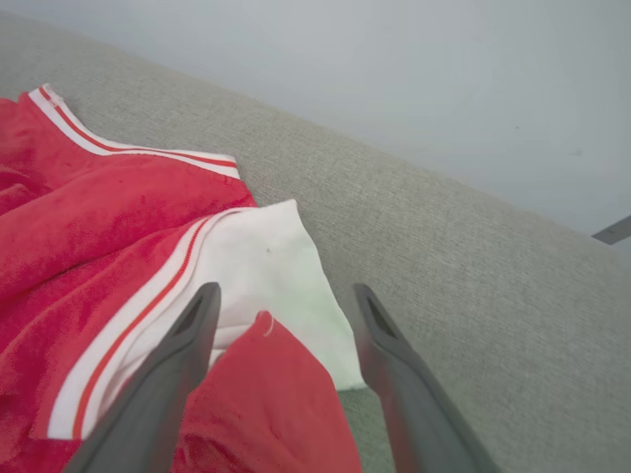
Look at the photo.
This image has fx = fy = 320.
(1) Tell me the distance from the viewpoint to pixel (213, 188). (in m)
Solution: 0.203 metres
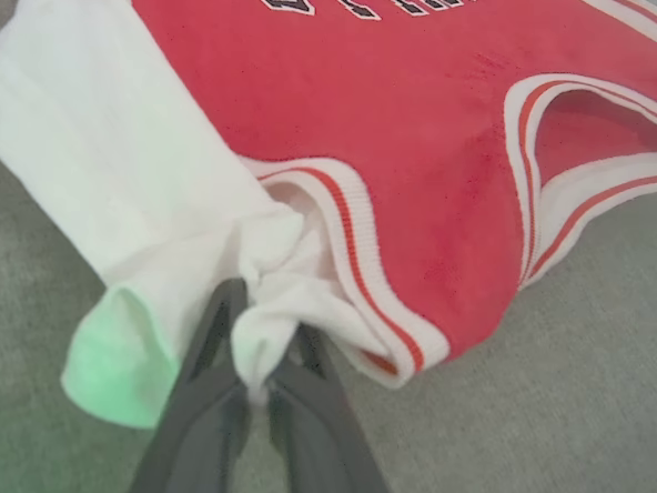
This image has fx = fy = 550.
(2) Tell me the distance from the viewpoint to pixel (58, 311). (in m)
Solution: 0.138 metres
